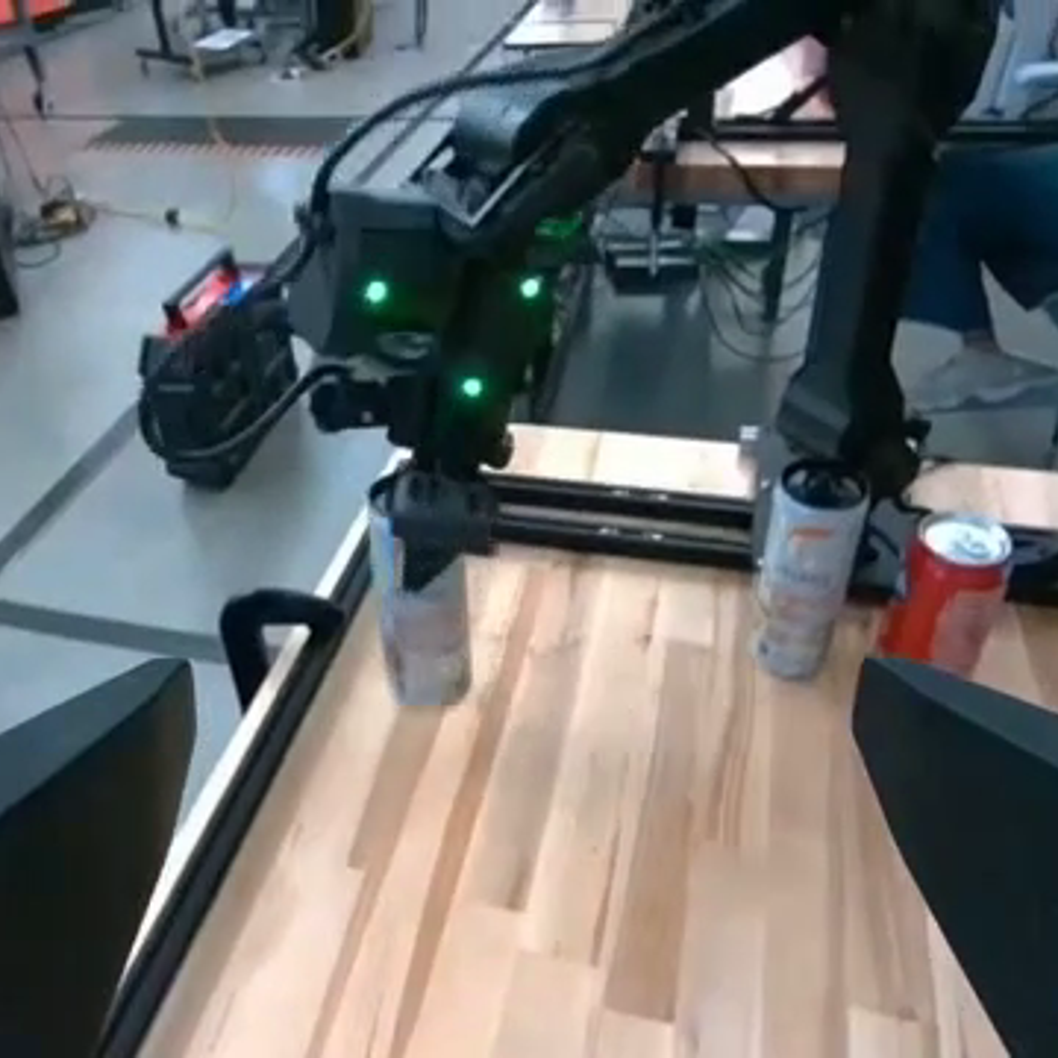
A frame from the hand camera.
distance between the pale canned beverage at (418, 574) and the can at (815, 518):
255 mm
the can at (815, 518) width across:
57 mm
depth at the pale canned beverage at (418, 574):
560 mm
